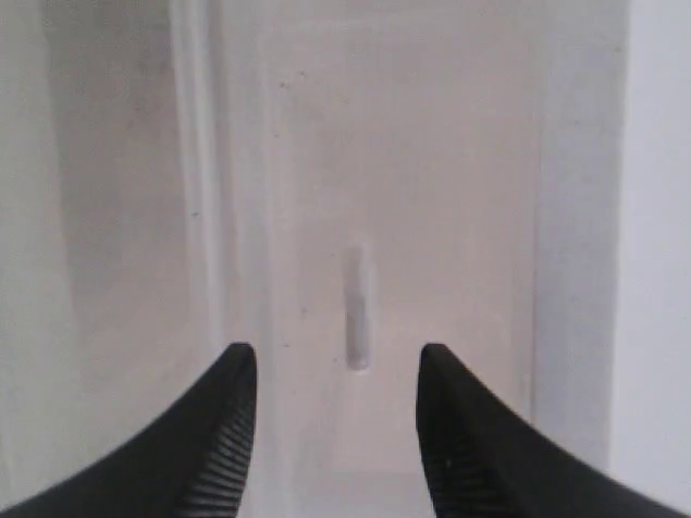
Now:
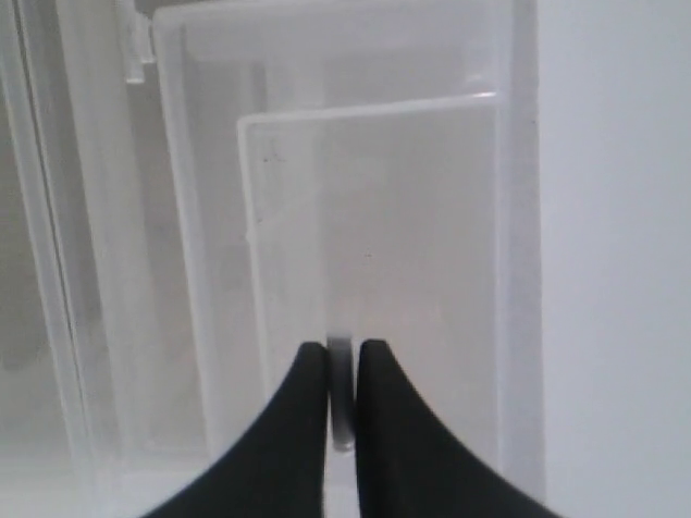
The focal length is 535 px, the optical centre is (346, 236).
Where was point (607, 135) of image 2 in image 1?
out of view
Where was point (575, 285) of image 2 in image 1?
[664, 286]
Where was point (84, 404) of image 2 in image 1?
out of view
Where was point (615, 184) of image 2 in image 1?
out of view
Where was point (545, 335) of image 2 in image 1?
[614, 361]
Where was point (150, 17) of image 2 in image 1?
out of view
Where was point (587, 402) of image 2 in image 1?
[672, 463]
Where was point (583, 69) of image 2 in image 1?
out of view
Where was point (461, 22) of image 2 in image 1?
out of view
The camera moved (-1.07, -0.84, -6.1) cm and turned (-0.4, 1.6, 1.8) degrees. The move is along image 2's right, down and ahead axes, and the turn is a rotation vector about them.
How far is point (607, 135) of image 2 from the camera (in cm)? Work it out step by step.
In image 1: out of view, so can't triangulate
Estimated depth ≈ 17.0 cm
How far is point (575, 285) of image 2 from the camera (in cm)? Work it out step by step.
In image 1: (664, 286)
Lens distortion: small
With the camera's turn undone = (664, 286) rotated by (0.4, -1.6, -1.8) degrees = (645, 272)
Shift in x = 645 − 575 = 70 px
Pixels from centre = 645 − 346 = 299 px
Depth = (focal length × move right − pixels from centre × move ahead) ÷ shift = (535 × (-1.07) − 299 × (-6.1)) ÷ 70 = (-572.45 − (-1823.9)) ÷ 70 = 1251.45 ÷ 70 = 17.9 cm
